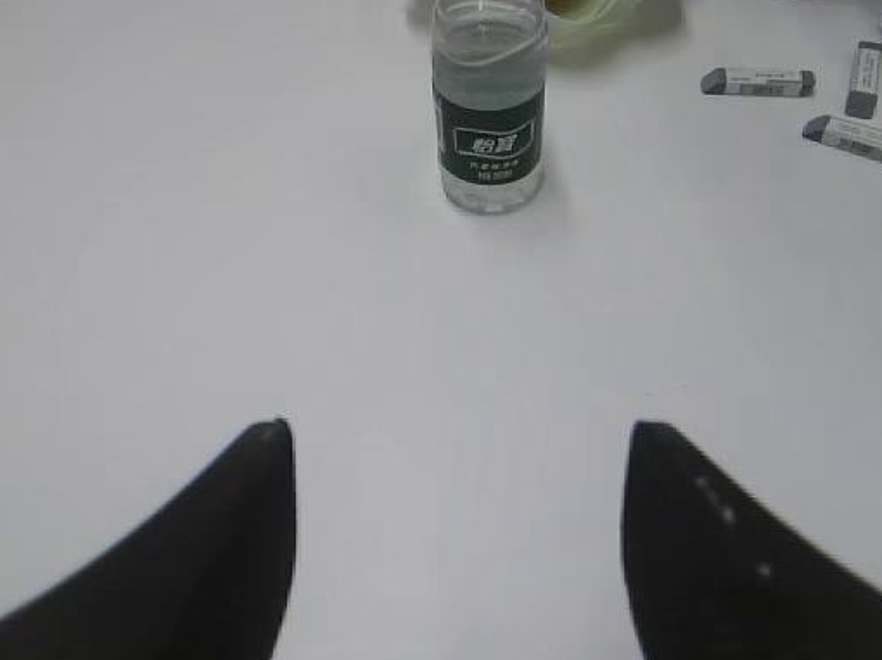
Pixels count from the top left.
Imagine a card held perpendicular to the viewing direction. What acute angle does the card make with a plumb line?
approx. 54°
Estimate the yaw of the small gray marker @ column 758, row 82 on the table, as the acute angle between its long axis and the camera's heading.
approx. 78°
